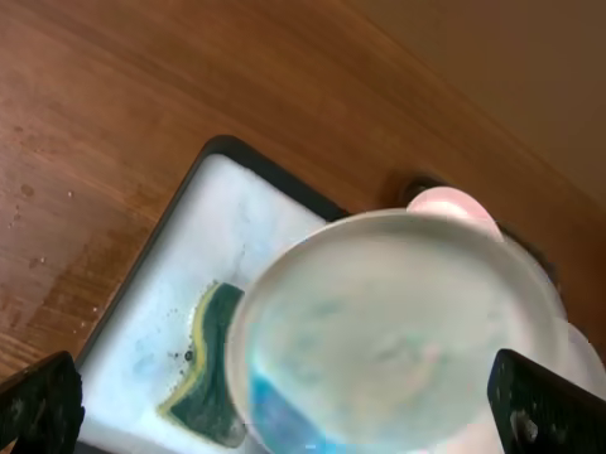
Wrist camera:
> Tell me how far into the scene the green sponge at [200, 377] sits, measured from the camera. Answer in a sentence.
The estimated depth of the green sponge at [200, 377] from the camera is 337 mm.
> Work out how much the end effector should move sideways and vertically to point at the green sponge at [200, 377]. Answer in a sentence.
The planar move that aligns the end effector with the green sponge at [200, 377] is 71 mm to the left and 187 mm down.
